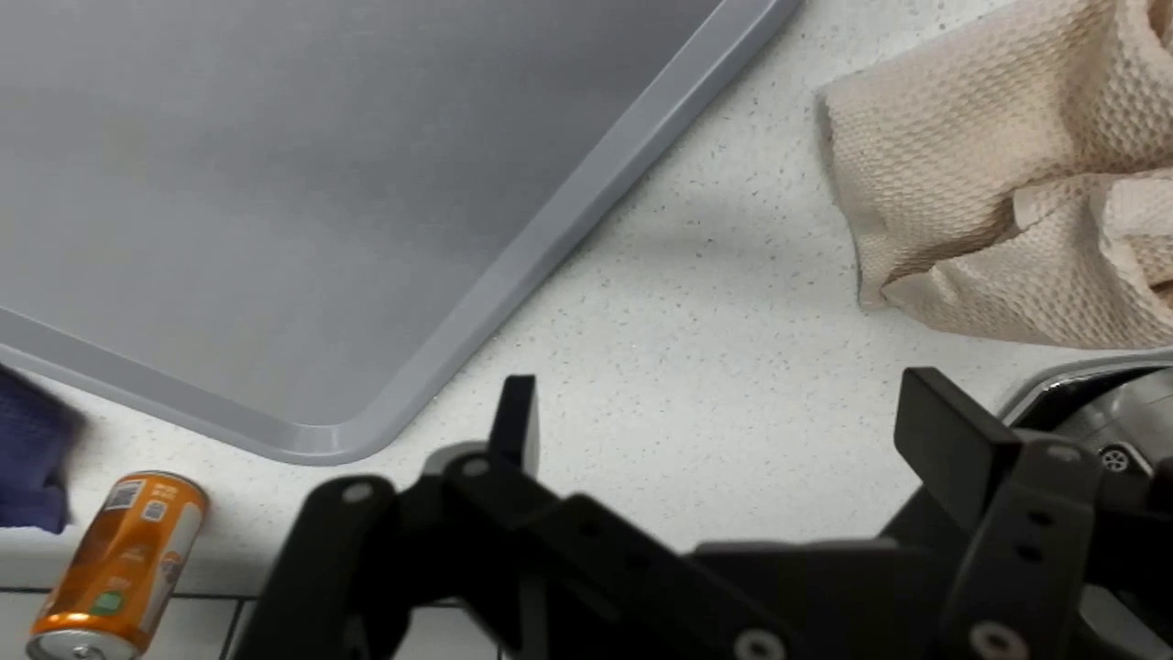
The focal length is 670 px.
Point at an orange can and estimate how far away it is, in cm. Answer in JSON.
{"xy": [99, 615], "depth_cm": 35.3}
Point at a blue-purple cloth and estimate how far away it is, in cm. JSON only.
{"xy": [38, 420], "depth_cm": 36.8}
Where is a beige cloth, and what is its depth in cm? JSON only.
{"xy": [1003, 129], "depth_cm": 29.7}
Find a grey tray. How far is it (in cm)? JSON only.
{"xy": [312, 172], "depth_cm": 30.4}
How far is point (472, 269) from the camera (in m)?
0.345
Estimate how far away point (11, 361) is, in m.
0.343
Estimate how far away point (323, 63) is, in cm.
27.5
